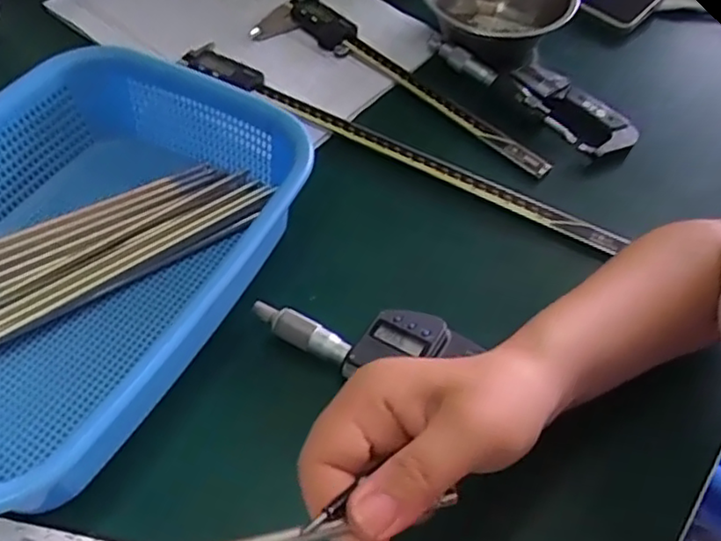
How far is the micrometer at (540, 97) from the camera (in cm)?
55.2
